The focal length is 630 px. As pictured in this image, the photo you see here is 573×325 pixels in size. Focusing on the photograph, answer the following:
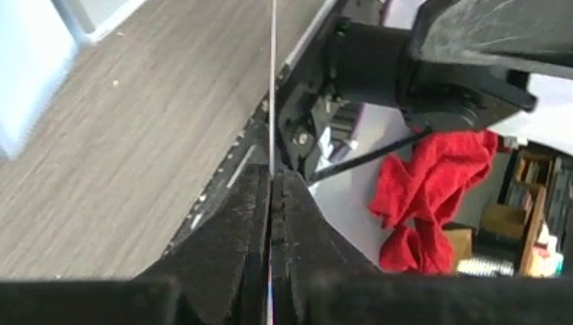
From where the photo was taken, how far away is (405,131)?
686mm

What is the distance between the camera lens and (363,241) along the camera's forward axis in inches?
26.63

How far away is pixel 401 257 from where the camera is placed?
2.335 ft

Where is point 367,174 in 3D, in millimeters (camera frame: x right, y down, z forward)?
(82, 11, 643)

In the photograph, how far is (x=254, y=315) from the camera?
0.234ft

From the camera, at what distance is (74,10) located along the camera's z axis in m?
0.24

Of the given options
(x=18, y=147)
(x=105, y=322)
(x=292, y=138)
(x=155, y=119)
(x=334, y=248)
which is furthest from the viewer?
(x=292, y=138)

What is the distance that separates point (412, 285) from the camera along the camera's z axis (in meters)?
0.04

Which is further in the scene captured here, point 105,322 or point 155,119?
point 155,119

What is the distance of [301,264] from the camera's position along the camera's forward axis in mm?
85

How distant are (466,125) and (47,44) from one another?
28.9cm

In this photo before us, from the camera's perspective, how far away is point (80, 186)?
0.29 meters

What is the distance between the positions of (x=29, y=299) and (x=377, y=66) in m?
0.44

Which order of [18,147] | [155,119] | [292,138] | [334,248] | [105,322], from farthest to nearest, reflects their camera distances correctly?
[292,138]
[155,119]
[18,147]
[334,248]
[105,322]

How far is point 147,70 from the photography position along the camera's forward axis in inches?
12.35

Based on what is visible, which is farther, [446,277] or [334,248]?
[334,248]

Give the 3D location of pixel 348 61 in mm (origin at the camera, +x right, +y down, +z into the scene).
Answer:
(47, -77, 471)

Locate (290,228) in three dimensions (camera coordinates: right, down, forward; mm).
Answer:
(1, 10, 100)

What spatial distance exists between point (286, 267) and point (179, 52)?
266 mm

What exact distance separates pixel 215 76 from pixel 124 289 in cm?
34.2

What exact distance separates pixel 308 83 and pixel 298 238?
0.37 meters

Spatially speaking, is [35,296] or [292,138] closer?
[35,296]

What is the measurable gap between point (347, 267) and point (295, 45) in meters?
0.38
